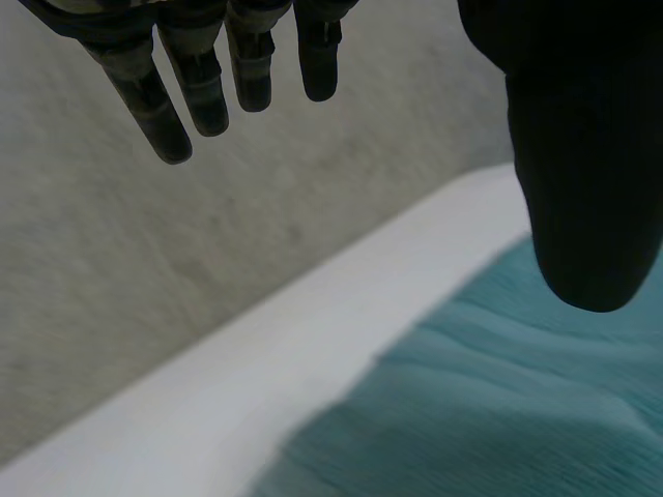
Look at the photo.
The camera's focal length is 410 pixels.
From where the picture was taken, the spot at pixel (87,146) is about 54.5 centimeters away.
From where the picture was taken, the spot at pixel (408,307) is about 43.5 centimeters away.
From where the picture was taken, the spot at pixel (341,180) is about 75.4 centimeters away.
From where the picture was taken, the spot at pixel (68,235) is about 53.2 centimeters away.
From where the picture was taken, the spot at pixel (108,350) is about 55.3 centimeters away.
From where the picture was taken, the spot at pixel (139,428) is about 43.5 centimeters away.
